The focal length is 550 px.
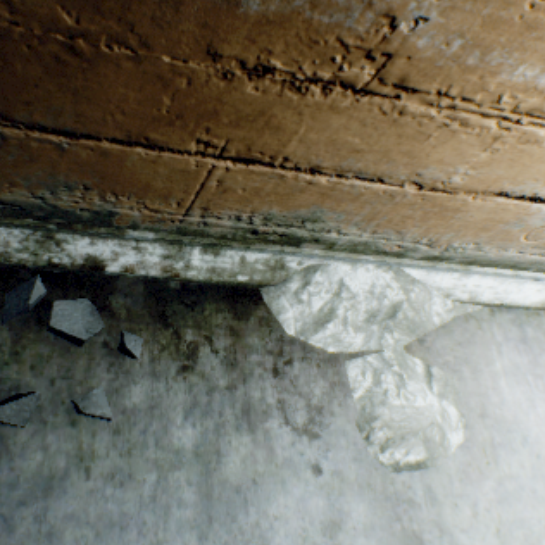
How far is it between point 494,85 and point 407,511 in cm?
138

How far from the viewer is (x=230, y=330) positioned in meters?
1.97

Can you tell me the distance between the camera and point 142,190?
5.17 ft

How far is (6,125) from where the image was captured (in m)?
1.24

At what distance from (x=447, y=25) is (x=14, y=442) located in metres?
1.53

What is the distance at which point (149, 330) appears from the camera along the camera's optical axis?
6.04 ft

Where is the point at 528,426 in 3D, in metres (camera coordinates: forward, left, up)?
(2.35, -0.97, -0.59)

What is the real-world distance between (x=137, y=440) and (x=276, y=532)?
1.68 ft

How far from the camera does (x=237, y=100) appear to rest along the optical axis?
1288mm

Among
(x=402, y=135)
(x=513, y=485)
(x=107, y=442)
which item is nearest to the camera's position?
(x=402, y=135)

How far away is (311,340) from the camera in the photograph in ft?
6.85

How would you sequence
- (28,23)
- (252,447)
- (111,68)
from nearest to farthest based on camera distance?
(28,23) < (111,68) < (252,447)

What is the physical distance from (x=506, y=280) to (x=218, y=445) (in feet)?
4.67

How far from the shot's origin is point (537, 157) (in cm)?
168

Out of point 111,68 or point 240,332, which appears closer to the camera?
point 111,68

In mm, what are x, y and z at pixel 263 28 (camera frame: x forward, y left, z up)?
(1106, 24, 496)

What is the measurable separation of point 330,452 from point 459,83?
123cm

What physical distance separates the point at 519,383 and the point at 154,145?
5.97 ft

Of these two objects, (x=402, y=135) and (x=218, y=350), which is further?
(x=218, y=350)

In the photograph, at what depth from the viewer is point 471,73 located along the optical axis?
1.32m

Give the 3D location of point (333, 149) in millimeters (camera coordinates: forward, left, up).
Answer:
(1515, -155, 336)

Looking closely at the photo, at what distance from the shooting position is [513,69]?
1.33m

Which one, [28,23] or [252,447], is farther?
[252,447]
